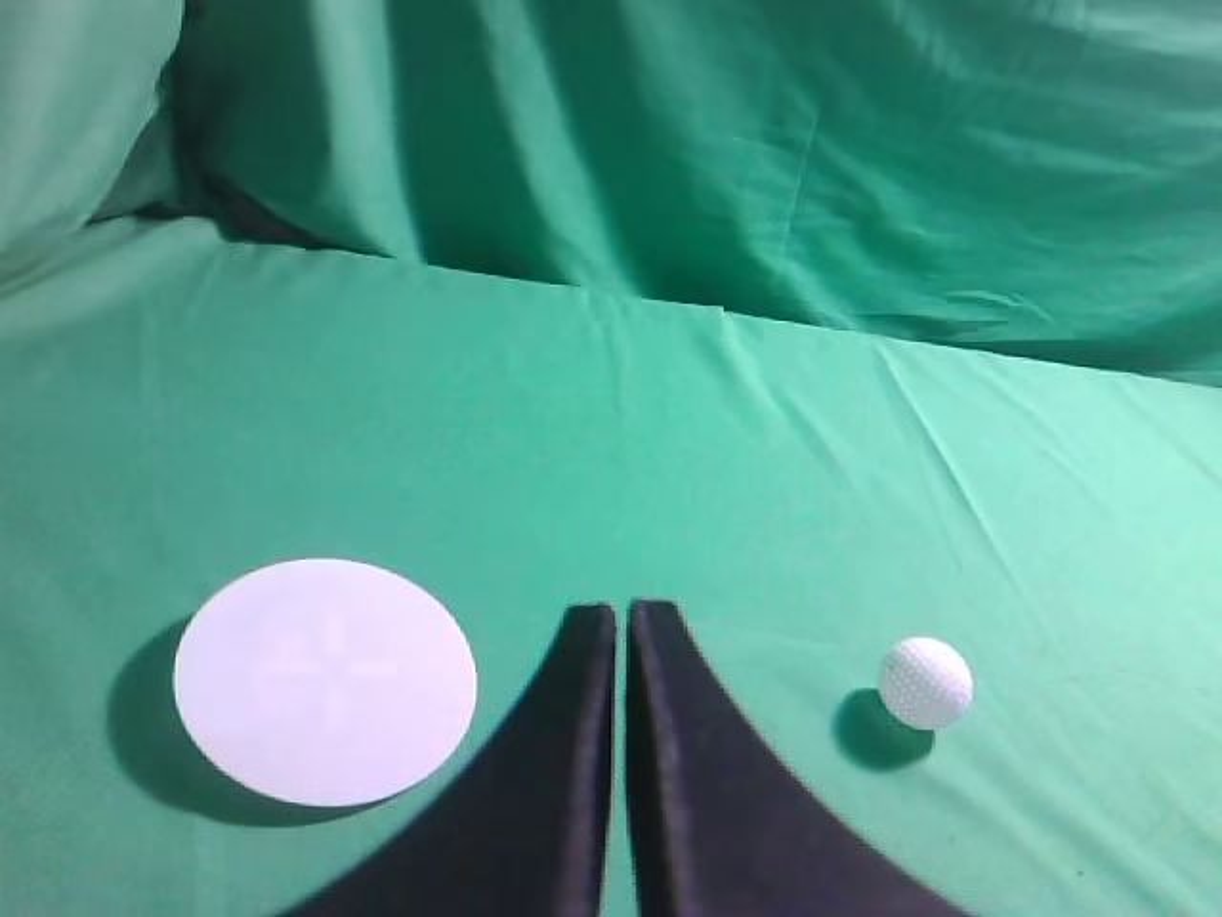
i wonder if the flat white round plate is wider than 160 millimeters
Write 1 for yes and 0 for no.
0

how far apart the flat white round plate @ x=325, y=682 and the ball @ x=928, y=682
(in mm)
approximately 252 millimeters

